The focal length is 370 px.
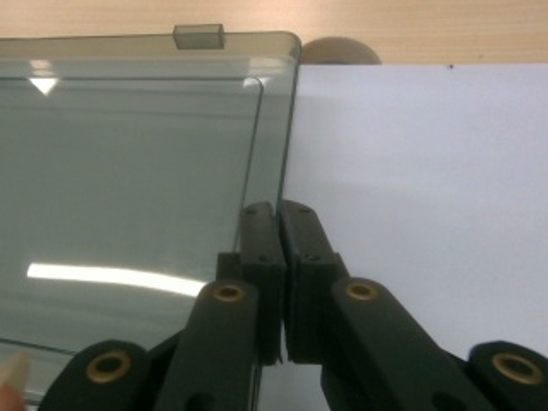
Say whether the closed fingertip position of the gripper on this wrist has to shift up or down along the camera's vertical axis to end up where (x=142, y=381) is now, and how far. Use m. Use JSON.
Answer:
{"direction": "down", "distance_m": 0.017}

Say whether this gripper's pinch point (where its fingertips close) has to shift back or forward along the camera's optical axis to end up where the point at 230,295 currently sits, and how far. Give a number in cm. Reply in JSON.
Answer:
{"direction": "back", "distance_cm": 4.1}

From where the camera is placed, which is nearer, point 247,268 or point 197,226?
point 247,268

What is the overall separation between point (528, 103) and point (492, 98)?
0.044 feet

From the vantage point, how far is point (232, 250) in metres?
0.132

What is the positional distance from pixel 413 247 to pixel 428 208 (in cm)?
1.7

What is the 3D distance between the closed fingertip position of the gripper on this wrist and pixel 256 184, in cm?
3.8

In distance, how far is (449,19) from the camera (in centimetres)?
20.8

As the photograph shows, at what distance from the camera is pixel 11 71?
18.5 centimetres

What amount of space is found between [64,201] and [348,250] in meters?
0.121

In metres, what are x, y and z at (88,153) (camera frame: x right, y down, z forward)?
(-0.085, -0.024, 0.163)

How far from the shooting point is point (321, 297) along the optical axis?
7.8 cm

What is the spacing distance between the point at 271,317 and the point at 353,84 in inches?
4.87

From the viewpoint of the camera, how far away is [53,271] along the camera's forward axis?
0.443ft

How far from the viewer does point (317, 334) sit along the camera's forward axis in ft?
0.261

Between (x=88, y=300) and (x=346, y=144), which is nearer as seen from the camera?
(x=88, y=300)

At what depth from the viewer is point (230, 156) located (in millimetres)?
156

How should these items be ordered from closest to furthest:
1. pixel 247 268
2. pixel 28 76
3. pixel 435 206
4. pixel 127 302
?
pixel 247 268 → pixel 127 302 → pixel 435 206 → pixel 28 76

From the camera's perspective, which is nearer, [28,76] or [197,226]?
[197,226]

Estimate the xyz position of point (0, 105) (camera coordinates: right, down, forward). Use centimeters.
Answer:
(-14.0, -5.2, 17.8)

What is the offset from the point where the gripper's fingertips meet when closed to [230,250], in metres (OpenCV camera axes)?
(-0.014, 0.007, 0.019)

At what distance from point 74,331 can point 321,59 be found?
0.565 feet

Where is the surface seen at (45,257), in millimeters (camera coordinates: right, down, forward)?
(-91, 21, 139)

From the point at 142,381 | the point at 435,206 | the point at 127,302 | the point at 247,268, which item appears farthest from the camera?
the point at 435,206

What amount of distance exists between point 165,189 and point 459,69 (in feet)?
0.450

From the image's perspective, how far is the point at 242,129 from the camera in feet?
0.532

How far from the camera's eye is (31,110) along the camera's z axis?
0.175 metres
